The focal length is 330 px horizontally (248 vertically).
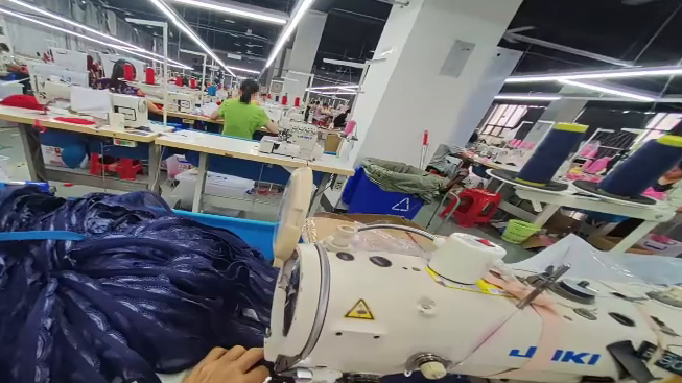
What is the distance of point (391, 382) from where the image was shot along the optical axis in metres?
0.360

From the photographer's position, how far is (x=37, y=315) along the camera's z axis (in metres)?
0.207

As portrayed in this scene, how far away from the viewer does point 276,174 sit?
2258mm

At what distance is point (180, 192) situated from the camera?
259.7 centimetres

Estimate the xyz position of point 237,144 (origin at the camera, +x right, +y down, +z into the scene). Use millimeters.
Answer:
(-611, -357, 1980)

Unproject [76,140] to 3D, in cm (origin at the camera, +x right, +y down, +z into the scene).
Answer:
(-145.7, -39.4, 170.5)

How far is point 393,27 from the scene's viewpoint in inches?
113.09

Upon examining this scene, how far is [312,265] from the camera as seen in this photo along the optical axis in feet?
0.729

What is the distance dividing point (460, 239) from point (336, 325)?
0.131 m

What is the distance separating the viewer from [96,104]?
1694mm

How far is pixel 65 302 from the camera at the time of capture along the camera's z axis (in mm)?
248

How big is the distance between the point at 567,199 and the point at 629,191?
3.06 inches

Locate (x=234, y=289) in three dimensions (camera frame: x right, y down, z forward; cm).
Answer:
(-14.1, 17.0, 40.2)

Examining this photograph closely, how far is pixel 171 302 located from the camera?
29.9 cm
